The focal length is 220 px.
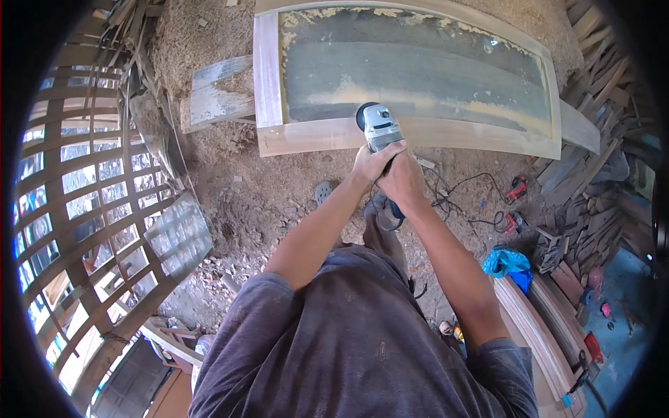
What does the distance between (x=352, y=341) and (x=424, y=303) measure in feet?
5.629

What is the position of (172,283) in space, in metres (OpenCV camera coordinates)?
(-1.078, 0.423, 0.994)

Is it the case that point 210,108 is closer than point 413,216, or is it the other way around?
point 413,216

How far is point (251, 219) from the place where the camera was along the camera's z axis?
1.328 m

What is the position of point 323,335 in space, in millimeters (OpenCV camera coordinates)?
(-23, 145, 232)

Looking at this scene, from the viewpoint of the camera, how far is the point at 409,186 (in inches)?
15.36

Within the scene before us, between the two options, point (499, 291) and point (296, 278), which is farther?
point (499, 291)

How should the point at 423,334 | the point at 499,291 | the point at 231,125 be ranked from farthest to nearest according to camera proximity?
the point at 499,291 → the point at 231,125 → the point at 423,334

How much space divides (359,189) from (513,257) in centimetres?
168.2

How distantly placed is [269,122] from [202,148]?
696mm

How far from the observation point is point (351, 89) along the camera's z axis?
1.515 feet

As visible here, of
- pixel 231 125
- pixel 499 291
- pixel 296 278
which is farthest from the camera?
pixel 499 291

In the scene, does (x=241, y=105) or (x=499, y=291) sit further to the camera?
(x=499, y=291)

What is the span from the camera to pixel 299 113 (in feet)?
2.879

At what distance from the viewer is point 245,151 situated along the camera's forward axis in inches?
41.64

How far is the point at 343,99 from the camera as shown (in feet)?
1.540

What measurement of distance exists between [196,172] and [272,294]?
1.110 metres

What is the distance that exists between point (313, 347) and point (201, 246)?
1550mm

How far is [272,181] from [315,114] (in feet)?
1.656

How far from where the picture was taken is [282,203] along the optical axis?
4.274 ft

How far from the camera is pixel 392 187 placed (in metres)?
0.405

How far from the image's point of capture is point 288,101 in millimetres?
467

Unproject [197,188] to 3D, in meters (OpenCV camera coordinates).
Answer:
(-0.891, -0.176, 1.090)
